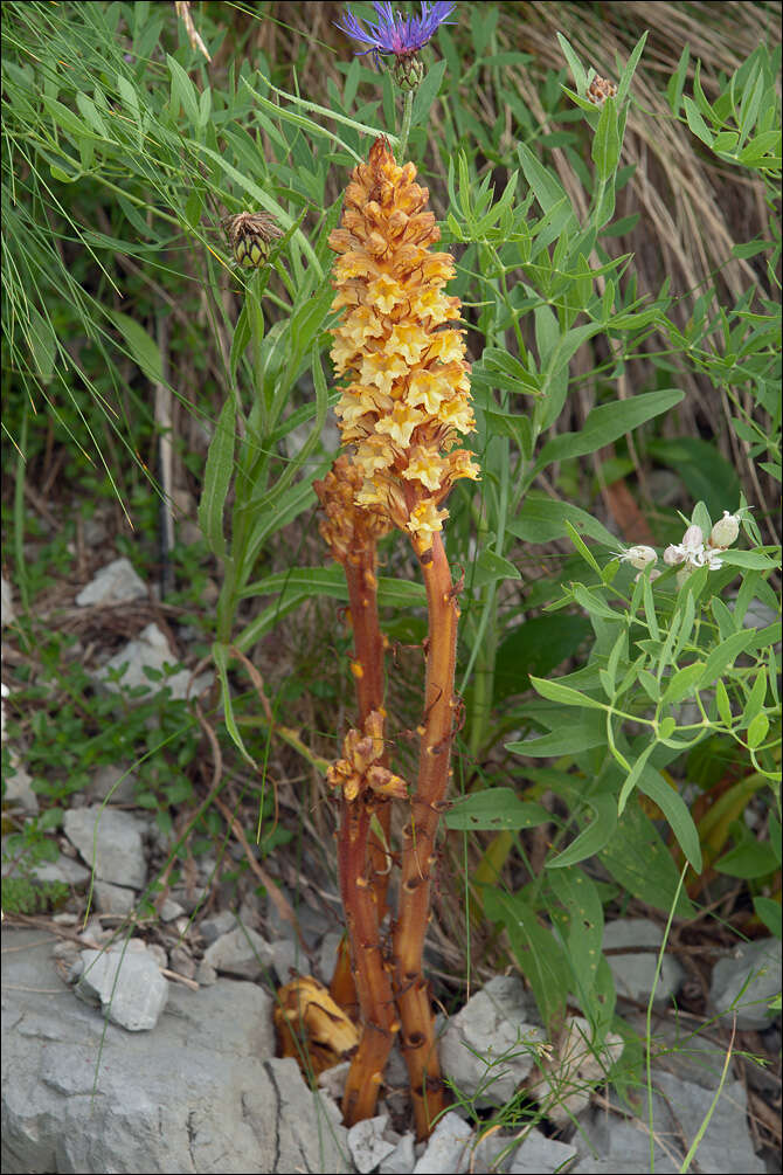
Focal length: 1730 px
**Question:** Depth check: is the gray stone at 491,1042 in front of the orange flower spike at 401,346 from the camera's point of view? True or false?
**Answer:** False.

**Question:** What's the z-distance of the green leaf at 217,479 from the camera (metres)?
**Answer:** 0.874 metres.

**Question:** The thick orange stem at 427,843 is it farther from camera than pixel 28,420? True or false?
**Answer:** False.

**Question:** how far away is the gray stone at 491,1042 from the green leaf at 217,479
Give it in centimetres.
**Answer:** 31.5 centimetres.

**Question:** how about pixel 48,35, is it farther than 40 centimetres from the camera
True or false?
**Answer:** True.

